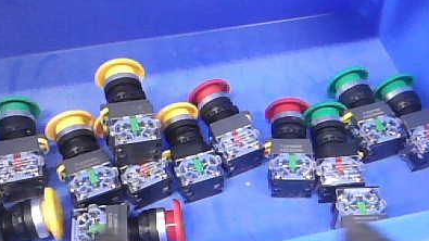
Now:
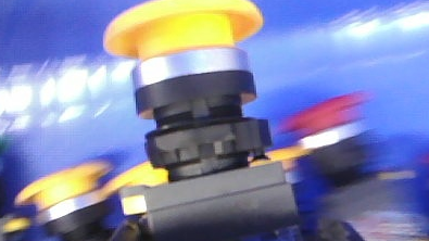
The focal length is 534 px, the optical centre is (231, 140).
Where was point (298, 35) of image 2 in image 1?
[197, 68]
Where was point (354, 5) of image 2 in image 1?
[226, 55]
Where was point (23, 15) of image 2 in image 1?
[47, 62]
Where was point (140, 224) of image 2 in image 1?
on the gripper
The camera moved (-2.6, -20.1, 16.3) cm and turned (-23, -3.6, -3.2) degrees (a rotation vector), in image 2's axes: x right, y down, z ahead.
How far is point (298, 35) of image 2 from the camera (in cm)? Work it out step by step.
Match in image 1: (197, 68)
Lens distortion: small
With the camera's turn undone = (197, 68) rotated by (23, 3.6, 3.2) degrees = (240, -178)
Disparity in y = -178 - 35 = -213 px
Pixels from centre = -178 - 140 = -318 px
Depth = (focal length * move down - pixels from centre * move ahead) / disparity = (534 * (-20.1) - (-318) * 16.3) / (-213) = (-10733.4 - (-5183.4)) / (-213) = -5550 / (-213) = 26.1 cm
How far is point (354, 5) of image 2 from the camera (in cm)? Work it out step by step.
Match in image 1: (226, 55)
Lens distortion: small
With the camera's turn undone = (226, 55) rotated by (23, 3.6, 3.2) degrees = (274, -194)
Disparity in y = -194 - 5 = -199 px
Pixels from centre = -194 - 140 = -334 px
Depth = (focal length * move down - pixels from centre * move ahead) / disparity = (534 * (-20.1) - (-334) * 16.3) / (-199) = (-10733.4 - (-5444.2)) / (-199) = -5289.2 / (-199) = 26.6 cm
